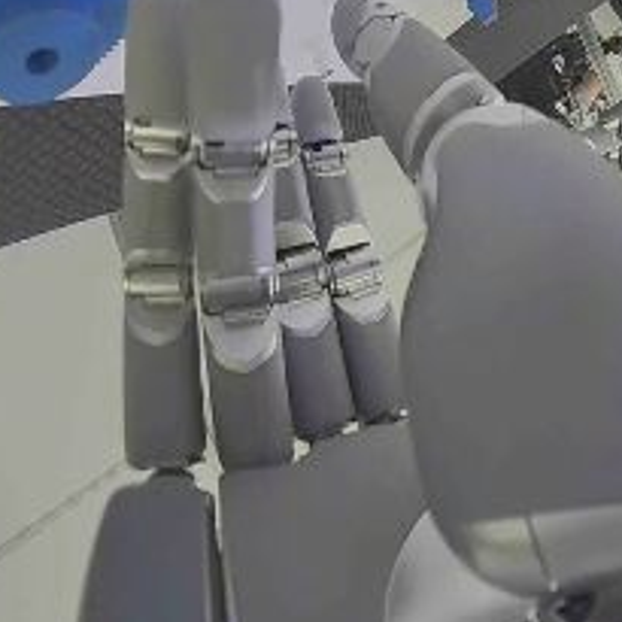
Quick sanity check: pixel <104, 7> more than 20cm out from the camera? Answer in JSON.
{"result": false}

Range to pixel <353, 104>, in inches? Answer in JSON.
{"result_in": 14.1}

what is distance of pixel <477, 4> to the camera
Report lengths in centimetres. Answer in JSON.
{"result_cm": 22.0}

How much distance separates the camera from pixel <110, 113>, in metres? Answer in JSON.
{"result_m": 0.188}

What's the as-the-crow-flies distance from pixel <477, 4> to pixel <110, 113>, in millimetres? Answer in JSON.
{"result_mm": 228}

